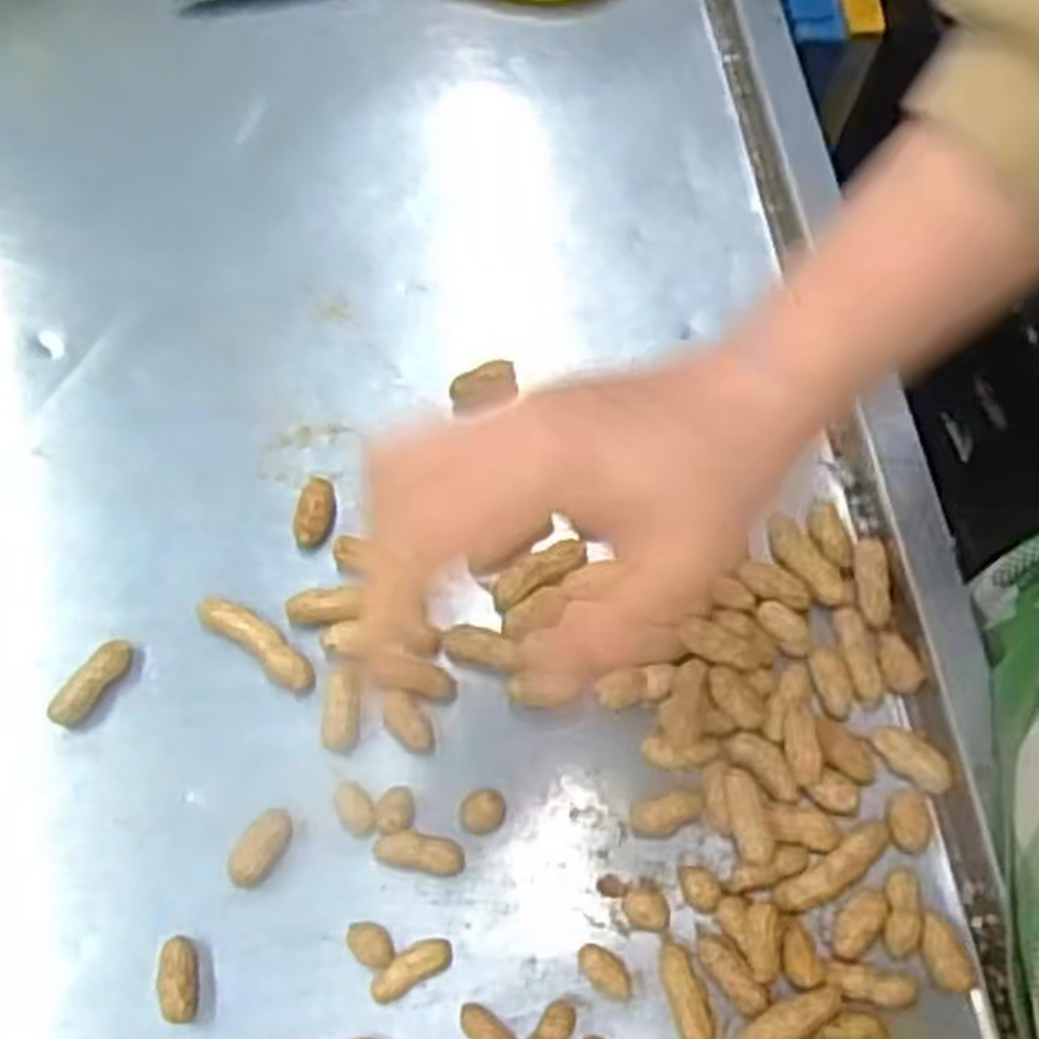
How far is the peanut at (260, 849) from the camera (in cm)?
43.7
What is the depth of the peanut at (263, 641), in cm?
45.6
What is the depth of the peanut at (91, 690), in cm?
44.7
